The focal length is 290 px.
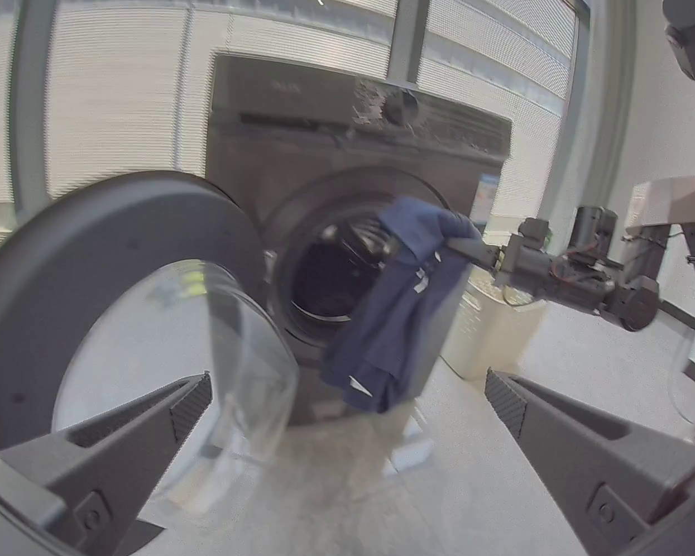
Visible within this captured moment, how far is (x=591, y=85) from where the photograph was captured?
1.25 m

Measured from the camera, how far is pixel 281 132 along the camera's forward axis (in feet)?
1.23

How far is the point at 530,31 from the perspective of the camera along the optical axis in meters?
1.16

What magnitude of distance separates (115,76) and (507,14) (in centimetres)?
193.9

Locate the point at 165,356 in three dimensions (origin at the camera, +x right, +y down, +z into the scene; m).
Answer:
(-0.155, 0.073, 0.225)

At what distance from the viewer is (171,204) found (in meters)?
0.20

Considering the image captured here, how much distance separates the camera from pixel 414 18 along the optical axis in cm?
86.0

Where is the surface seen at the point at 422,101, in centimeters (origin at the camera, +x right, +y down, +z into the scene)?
(12.8, -29.1, 41.8)

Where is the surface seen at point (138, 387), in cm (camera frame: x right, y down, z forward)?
(-16.6, 9.4, 19.9)

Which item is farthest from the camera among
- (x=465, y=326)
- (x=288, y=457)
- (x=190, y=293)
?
(x=465, y=326)

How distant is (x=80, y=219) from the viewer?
0.442ft

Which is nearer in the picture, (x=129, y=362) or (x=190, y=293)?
(x=129, y=362)

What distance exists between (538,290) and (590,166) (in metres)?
1.91

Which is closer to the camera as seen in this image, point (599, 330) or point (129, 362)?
point (129, 362)

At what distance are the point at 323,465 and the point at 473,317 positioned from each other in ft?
2.03

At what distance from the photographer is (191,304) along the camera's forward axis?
0.24 m

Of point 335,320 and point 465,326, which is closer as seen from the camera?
point 335,320

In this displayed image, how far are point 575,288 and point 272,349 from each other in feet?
1.23

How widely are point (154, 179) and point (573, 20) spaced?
2594 millimetres

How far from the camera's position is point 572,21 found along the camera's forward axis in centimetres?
117.8

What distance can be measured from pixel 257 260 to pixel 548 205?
2191 mm

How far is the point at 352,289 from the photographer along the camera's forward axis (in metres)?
0.79

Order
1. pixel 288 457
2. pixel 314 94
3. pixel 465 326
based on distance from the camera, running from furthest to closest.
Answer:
pixel 465 326 → pixel 288 457 → pixel 314 94
